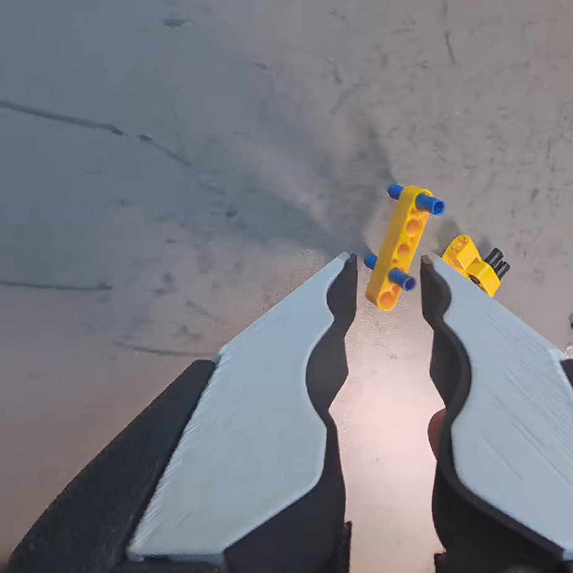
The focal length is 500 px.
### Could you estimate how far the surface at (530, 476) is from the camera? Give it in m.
Approximately 0.065 meters.

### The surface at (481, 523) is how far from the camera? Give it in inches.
It's about 2.5 inches away.

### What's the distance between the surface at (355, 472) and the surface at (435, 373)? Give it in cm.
My estimate is 10.8 centimeters.

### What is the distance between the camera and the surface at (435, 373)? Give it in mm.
Roughly 110 millimeters from the viewpoint.

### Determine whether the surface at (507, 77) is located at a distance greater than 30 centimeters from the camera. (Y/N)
N

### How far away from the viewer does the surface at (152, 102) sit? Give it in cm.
Estimated at 12.5 centimeters.

